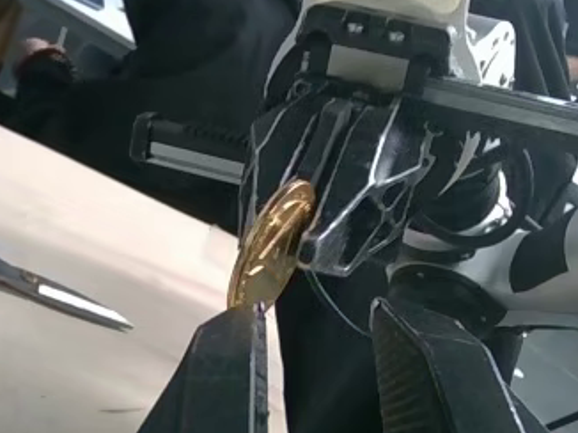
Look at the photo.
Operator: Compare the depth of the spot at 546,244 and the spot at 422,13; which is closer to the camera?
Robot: spot at 422,13
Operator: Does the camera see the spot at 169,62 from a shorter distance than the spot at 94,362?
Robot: No.
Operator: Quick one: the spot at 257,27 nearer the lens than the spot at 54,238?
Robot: No.
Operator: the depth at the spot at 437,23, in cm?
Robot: 19.2
